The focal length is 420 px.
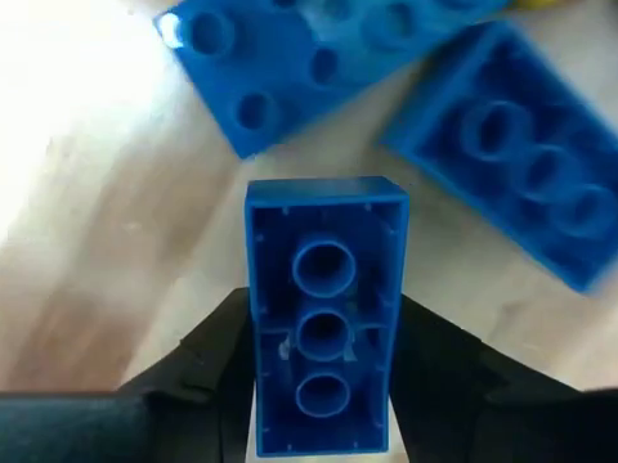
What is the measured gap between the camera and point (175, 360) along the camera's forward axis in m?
0.07

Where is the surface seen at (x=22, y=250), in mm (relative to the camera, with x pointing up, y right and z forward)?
(-5, -74, 102)

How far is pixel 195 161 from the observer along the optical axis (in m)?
0.10

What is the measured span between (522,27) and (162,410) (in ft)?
0.38

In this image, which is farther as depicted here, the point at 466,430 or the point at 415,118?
the point at 415,118

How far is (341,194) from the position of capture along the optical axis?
0.259 ft

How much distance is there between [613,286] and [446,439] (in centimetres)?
10.3

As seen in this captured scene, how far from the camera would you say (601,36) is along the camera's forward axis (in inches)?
4.32

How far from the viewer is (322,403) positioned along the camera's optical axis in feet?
0.30

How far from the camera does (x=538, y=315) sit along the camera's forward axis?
0.455ft

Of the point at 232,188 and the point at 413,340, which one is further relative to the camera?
the point at 232,188

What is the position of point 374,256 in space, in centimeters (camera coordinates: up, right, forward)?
(-0.5, 1.3, 8.7)

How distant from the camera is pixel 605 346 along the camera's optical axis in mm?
148

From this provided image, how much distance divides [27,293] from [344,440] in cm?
8.9

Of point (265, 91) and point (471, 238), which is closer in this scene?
point (265, 91)

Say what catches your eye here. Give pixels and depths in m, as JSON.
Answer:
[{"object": "blue block", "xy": [323, 315], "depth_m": 0.091}]

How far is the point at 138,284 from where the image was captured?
111 millimetres

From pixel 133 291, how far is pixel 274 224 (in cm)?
5.3
